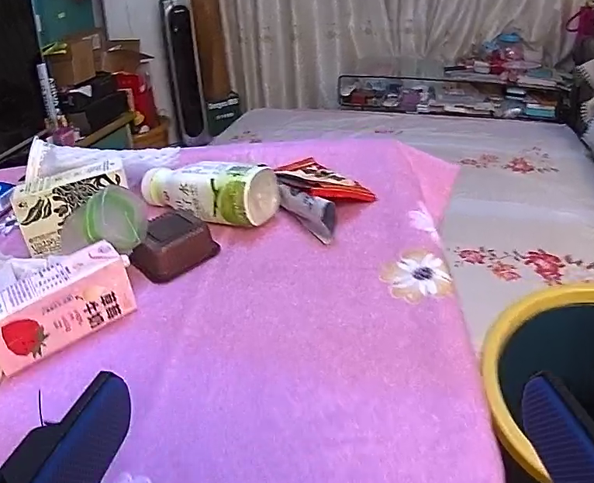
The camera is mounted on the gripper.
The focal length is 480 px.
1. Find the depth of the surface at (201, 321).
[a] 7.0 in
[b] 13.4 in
[b]
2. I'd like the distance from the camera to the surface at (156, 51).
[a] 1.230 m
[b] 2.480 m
[b]
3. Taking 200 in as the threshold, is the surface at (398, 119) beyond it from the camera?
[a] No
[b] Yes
[a]
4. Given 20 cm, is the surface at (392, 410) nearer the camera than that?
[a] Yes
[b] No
[b]
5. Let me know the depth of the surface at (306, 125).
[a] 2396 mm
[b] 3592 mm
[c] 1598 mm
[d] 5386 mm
[a]
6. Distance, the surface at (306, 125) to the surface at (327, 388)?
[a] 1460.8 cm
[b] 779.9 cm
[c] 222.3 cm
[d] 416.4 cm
[c]
